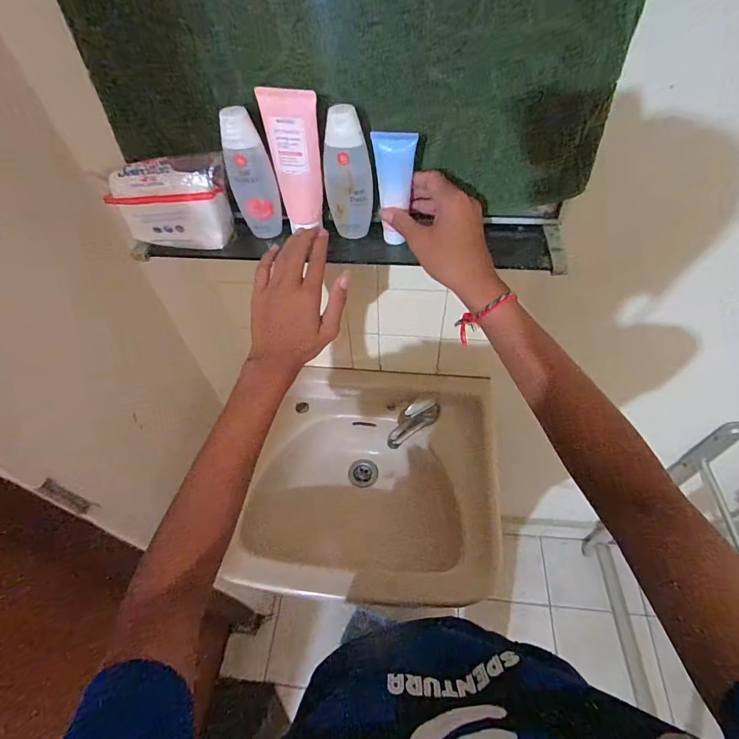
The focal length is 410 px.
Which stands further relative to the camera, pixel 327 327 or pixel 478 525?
pixel 478 525

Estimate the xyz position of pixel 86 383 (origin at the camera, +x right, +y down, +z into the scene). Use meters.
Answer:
(-0.403, 0.020, 0.588)

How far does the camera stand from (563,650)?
130.0 centimetres

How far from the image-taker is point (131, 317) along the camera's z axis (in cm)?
66.9

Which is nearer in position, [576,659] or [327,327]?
[327,327]

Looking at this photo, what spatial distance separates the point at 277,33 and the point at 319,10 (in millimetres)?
45

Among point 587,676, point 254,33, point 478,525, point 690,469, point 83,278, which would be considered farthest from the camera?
point 587,676

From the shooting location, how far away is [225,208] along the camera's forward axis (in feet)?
1.555

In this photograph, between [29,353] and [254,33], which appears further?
[29,353]

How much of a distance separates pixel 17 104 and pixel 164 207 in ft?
0.705

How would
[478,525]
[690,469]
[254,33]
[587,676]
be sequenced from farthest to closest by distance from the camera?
[587,676] > [690,469] > [478,525] > [254,33]

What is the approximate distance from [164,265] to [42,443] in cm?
34.5

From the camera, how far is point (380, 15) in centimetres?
36.8

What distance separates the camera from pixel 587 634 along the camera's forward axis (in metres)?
1.289

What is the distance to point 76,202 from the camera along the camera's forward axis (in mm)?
558

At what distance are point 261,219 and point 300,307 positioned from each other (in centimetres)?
12.3

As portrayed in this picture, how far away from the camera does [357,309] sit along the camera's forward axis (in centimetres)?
69.3

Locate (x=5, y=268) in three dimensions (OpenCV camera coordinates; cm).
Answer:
(-42.2, -11.7, 47.8)

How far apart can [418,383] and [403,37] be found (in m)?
0.552

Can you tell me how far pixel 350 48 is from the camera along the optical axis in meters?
0.385

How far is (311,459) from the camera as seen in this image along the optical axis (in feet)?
2.724

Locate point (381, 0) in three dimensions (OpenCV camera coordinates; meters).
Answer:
(0.010, -0.323, 0.361)

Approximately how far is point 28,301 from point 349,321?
17.30 inches
